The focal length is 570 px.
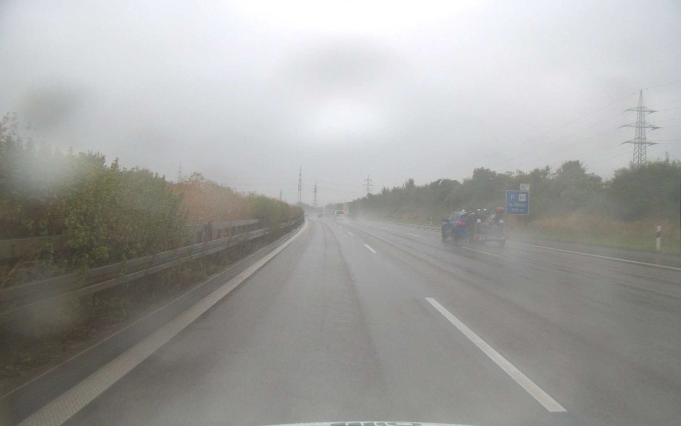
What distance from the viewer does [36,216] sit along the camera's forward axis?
627 centimetres

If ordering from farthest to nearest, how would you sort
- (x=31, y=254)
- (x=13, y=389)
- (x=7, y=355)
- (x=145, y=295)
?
(x=145, y=295) → (x=31, y=254) → (x=7, y=355) → (x=13, y=389)

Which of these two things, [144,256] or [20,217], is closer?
[20,217]

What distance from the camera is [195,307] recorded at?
912cm

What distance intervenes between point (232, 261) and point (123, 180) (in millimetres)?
7173

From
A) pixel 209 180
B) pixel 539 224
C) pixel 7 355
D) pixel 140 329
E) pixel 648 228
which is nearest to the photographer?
pixel 7 355

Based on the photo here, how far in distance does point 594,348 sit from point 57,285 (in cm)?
603

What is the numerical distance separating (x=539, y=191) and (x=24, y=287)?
4806 centimetres

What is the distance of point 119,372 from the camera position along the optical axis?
217 inches

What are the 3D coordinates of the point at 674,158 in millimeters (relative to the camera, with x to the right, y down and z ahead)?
(19542, -2885, 34110)

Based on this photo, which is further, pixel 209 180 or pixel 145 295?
pixel 209 180

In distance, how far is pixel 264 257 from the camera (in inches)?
750

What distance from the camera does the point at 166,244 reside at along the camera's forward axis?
32.6 ft

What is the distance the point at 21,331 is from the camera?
6192mm

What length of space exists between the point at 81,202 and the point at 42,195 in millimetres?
1310

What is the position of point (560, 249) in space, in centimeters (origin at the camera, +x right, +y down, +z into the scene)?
(1816, 317, 4855)

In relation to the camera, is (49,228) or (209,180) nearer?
(49,228)

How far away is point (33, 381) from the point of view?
480 centimetres

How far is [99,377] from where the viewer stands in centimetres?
530

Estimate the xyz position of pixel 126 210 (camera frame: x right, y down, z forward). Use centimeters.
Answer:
(-301, 2, 785)

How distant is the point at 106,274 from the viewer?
22.8 feet

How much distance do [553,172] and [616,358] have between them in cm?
4857

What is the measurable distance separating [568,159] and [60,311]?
48.0m
